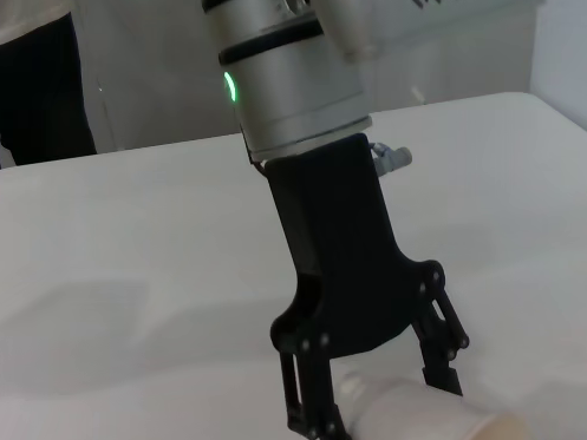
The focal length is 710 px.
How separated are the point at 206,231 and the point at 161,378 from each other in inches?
7.00

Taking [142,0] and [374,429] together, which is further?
[142,0]

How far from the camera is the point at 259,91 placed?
26.9cm

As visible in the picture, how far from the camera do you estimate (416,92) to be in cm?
146.4

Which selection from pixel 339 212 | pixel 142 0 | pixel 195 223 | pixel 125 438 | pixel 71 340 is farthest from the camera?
pixel 142 0

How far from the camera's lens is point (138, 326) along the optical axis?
1.677ft

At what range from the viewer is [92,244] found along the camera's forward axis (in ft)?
1.998

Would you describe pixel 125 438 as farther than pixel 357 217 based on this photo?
Yes

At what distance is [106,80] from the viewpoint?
1659 mm

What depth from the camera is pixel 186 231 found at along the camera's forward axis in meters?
0.617

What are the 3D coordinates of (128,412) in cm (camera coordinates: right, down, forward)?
(-10.2, 11.8, 44.0)

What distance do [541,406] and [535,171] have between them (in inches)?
11.97

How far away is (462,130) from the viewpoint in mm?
762

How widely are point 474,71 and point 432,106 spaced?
1.510 ft

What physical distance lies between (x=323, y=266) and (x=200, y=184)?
0.423m

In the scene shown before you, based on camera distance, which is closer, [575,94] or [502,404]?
[502,404]

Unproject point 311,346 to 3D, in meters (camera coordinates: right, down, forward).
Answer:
(0.007, 0.051, 0.288)

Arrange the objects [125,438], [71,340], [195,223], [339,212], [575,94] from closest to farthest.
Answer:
[339,212] < [125,438] < [71,340] < [195,223] < [575,94]

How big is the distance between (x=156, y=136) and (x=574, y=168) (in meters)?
1.250

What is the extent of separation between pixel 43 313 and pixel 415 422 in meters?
0.325

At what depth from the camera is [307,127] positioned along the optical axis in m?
0.271

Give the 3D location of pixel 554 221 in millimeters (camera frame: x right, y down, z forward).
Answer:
(218, 1, 597)

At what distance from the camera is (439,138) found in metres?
0.748
